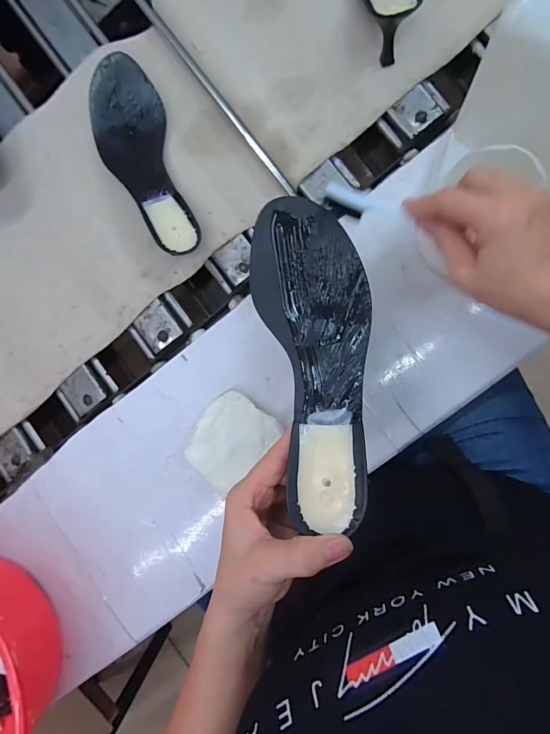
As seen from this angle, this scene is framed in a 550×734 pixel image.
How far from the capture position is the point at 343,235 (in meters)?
0.332

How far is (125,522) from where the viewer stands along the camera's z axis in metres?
0.456

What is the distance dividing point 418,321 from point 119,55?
0.478 m

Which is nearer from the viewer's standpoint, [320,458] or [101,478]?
[320,458]

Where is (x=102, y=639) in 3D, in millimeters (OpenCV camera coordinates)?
(-202, 320, 451)

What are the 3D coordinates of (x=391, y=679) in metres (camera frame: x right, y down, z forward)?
(0.059, 0.158, 0.194)

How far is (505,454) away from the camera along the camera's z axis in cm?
39.7

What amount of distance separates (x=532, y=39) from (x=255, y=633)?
1.490ft

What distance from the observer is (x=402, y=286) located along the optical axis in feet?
1.320

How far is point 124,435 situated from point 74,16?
21.44 inches

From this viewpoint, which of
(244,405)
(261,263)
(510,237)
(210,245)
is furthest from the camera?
(210,245)

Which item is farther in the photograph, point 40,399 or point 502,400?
point 40,399

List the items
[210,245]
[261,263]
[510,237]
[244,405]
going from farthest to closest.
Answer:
[210,245]
[244,405]
[261,263]
[510,237]

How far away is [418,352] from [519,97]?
220mm

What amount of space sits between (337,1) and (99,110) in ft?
1.036

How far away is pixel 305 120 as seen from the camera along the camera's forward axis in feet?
1.509

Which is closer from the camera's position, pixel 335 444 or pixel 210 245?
pixel 335 444

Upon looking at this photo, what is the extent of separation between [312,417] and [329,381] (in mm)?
32

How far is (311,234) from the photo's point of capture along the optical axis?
338 mm

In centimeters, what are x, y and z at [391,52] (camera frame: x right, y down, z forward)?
(13.0, -35.2, 42.9)

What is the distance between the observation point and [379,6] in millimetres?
389

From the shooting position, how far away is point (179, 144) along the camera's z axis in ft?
1.569

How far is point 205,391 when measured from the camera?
0.440m
